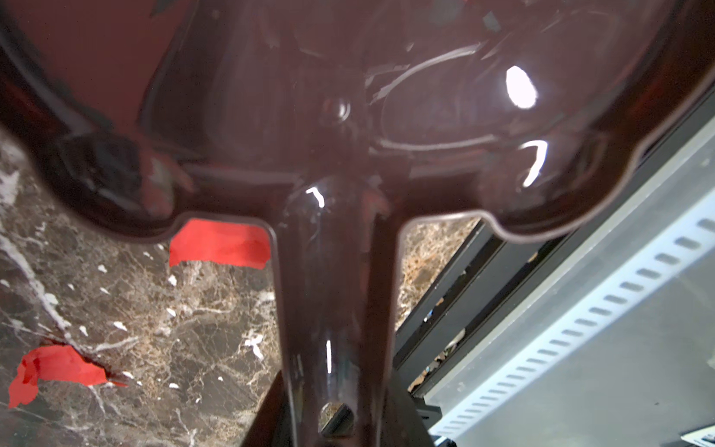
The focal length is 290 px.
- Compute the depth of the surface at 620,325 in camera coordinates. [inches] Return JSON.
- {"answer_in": 8.1}
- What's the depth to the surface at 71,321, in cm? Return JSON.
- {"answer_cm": 16.1}
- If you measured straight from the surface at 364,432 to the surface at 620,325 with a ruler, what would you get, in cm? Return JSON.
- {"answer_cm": 21.9}
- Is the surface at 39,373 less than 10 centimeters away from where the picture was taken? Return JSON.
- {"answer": false}
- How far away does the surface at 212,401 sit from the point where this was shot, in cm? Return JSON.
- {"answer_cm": 22.6}
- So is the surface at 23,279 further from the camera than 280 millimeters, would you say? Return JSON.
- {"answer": false}
